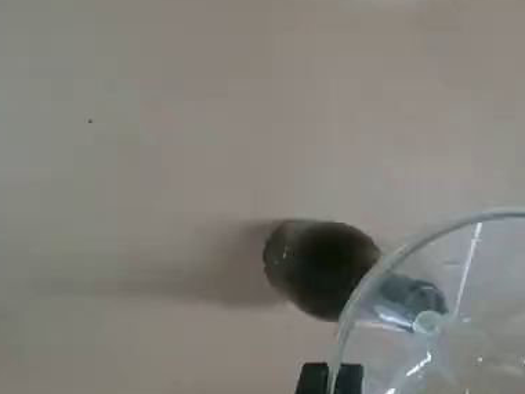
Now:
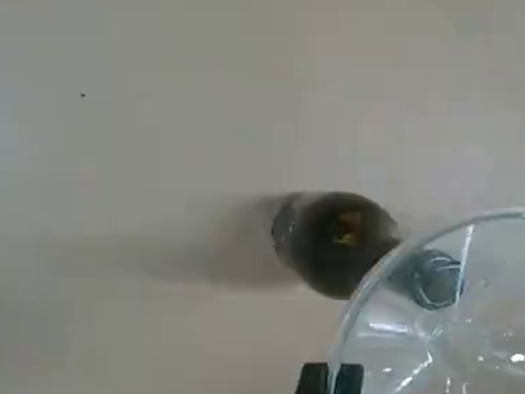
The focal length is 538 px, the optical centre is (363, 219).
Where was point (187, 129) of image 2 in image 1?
[187, 157]
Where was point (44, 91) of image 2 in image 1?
[55, 118]
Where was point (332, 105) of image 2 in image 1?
[323, 139]
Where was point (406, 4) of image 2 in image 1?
[395, 49]
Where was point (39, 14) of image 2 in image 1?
[54, 46]
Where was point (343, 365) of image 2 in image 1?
on the gripper
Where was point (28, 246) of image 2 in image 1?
[31, 263]
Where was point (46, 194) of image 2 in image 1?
[51, 214]
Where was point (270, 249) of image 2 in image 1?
[260, 272]
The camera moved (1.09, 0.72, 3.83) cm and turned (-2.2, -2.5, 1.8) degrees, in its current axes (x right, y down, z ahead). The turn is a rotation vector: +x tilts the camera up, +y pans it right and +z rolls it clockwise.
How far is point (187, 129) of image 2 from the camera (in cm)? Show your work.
Same point in image 1: (187, 157)
Lens distortion: small
With the camera's turn undone = (187, 157) rotated by (2.2, 2.5, -1.8) degrees = (210, 142)
Disparity in x = 210 - 187 = 23 px
Pixels from centre = 210 - 363 = -153 px
Depth = (focal length * move right - pixels from centre * move ahead) / disparity = (538 * 1.09 - (-153) * 3.83) / 23 = (586.42 - (-585.99)) / 23 = 1172.41 / 23 = 51.0 cm
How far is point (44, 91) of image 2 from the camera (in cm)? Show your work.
Same point in image 1: (55, 118)
Lens distortion: small
With the camera's turn undone = (55, 118) rotated by (2.2, 2.5, -1.8) degrees = (80, 108)
Disparity in x = 80 - 44 = 36 px
Pixels from centre = 80 - 363 = -283 px
Depth = (focal length * move right - pixels from centre * move ahead) / disparity = (538 * 1.09 - (-283) * 3.83) / 36 = (586.42 - (-1083.89)) / 36 = 1670.31 / 36 = 46.4 cm
